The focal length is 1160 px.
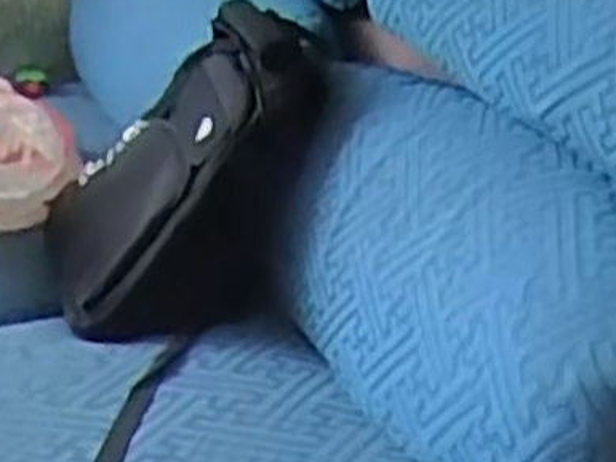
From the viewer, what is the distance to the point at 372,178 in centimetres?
128.8

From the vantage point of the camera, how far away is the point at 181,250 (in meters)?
1.391

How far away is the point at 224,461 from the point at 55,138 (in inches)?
29.80

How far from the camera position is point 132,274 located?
1400 mm

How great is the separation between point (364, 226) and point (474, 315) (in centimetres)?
20.6

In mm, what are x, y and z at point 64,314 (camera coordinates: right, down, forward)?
(-300, 103, 1480)

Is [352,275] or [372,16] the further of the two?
[372,16]

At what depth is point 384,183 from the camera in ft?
4.193

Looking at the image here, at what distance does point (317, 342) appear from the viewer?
1331mm

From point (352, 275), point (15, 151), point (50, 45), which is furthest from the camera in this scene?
point (50, 45)

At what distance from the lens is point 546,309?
3.250ft

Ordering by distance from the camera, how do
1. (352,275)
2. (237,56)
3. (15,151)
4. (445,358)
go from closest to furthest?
(445,358), (352,275), (237,56), (15,151)

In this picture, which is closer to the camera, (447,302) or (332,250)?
(447,302)

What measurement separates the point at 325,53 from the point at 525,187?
0.524 meters

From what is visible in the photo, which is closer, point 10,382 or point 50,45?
point 10,382

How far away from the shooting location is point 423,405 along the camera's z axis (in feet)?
3.682

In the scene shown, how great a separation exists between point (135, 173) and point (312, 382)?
42.5 centimetres

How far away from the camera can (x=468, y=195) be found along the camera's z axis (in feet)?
3.844

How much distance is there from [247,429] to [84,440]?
0.164 metres

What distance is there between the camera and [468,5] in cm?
131.8

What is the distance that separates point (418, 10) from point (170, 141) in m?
0.373

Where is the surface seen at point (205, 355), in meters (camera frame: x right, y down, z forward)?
(-0.114, 0.140, 1.327)

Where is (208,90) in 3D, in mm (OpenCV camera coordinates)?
(-128, -183, 1525)
